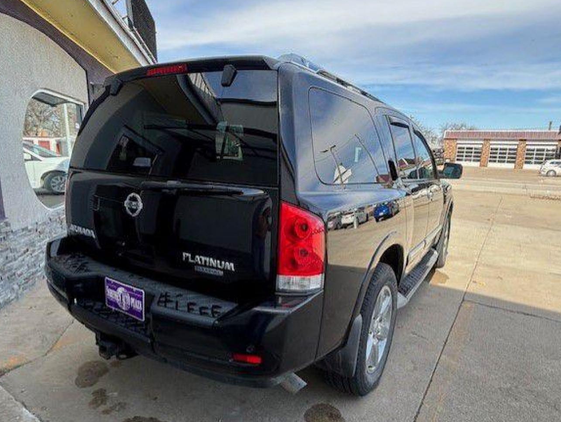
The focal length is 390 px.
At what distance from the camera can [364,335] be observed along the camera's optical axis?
2301mm

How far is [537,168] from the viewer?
4635 centimetres

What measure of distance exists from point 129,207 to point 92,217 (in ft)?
1.33

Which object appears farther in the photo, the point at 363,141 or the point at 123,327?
the point at 363,141

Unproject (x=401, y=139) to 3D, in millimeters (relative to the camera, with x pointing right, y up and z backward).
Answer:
(1084, 636, -3443)

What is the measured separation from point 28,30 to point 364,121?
4.22 m

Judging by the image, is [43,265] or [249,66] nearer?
[249,66]

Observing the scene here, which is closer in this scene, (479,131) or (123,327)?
(123,327)

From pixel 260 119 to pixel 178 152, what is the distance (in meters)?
0.51

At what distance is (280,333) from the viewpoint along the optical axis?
5.55ft

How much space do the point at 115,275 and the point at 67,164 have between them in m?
4.40

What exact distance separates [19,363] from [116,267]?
4.37 feet

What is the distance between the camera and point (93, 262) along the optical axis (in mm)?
2405

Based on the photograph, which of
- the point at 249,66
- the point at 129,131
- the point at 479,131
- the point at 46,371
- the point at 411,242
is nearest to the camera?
the point at 249,66

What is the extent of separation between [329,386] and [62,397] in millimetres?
1746

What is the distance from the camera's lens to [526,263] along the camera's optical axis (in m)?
5.77

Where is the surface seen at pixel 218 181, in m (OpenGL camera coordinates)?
(-0.30, 0.14, -1.90)

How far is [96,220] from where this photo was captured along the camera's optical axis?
91.8 inches

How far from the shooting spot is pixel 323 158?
2.01 m

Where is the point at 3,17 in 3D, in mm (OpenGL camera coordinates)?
(-2820, 1968, -4016)

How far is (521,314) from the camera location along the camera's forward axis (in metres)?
3.92

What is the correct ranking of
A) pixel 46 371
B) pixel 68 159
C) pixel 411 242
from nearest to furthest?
pixel 46 371 < pixel 411 242 < pixel 68 159

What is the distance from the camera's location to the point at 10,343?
3095 mm
